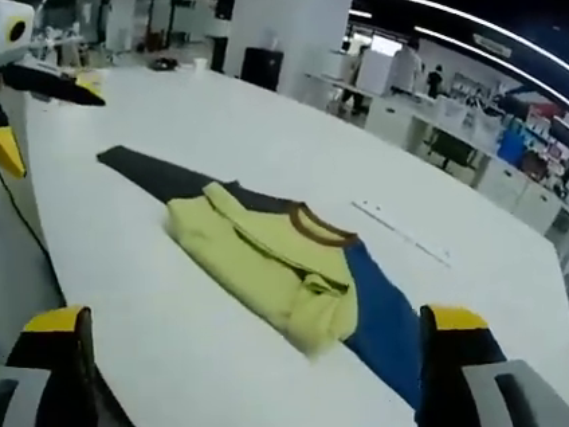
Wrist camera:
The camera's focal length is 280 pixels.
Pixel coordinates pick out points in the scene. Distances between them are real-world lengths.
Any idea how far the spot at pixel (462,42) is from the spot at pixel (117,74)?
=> 680.2 cm
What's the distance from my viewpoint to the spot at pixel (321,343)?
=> 32.8 cm
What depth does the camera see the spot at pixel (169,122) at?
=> 78.2 cm
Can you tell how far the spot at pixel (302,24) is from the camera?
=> 251.7 cm
